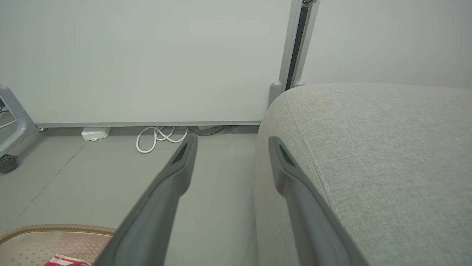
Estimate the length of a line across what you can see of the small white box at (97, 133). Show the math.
Actual size ≈ 10.1 cm
Opposite edges: (81, 134), (108, 133)
Size in pixels = √((108 - 81)² + (134 - 133)²) = 27 px
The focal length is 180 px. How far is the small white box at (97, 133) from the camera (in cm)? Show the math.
Distance = focal length · actual size / size in pixels = 180 · 10.1 / 27 = 67.3 cm
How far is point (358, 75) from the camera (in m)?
0.596
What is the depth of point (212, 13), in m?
0.479
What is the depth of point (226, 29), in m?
0.505
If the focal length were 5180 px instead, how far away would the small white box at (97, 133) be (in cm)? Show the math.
Distance = focal length · actual size / size in pixels = 5180 · 10.1 / 27 = 1937.7 cm
